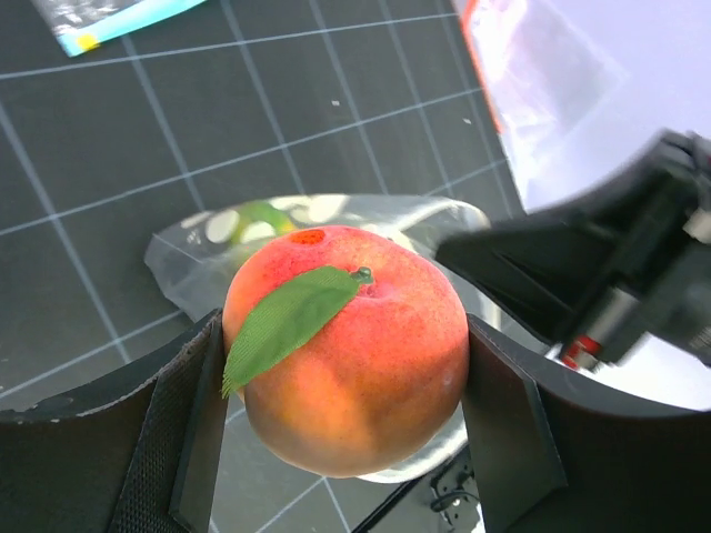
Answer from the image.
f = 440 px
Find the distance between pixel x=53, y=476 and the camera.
2.2 in

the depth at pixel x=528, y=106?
25.6 in

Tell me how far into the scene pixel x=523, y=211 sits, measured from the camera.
26.1 in

